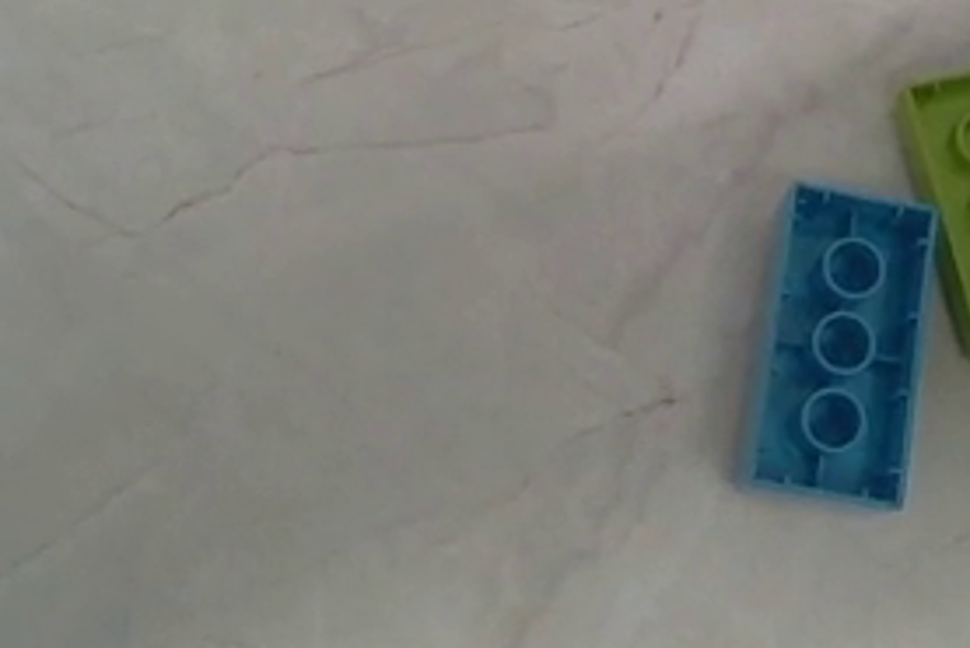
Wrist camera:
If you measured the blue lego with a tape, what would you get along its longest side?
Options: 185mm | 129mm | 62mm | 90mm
62mm
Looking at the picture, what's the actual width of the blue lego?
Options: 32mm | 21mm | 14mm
32mm
